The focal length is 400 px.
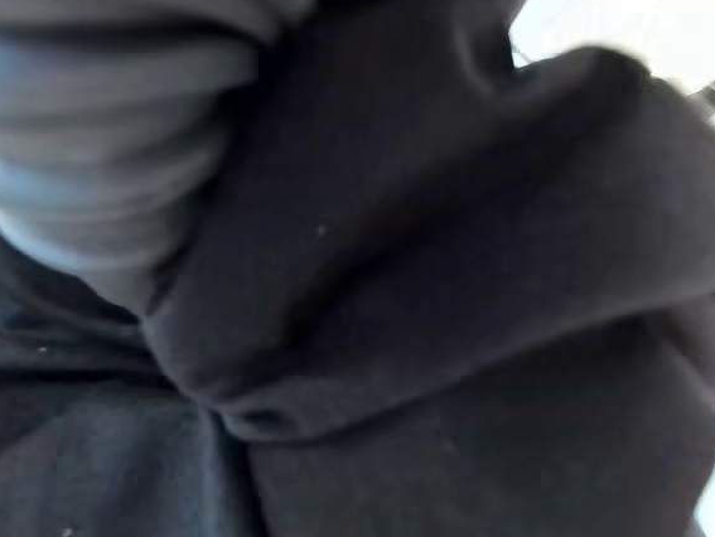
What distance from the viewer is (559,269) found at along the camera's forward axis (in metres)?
0.070

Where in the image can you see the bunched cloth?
[441,351]

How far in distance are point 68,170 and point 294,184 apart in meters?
0.036

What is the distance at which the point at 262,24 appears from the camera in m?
0.064

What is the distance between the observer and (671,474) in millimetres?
70

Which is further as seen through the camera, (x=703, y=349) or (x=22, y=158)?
(x=703, y=349)

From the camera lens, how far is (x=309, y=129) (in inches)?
2.69

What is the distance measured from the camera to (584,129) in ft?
0.234

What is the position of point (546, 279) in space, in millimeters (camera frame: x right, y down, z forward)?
(31, 2, 70)

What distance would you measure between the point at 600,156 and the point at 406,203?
0.032m

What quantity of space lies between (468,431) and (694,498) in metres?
0.038

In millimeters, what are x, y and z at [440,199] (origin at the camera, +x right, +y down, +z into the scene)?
(14, -12, 73)

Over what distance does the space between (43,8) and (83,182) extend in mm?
24

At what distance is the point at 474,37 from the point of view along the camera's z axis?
2.59 inches

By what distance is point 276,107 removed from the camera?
0.222 ft

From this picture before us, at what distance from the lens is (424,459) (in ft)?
0.235
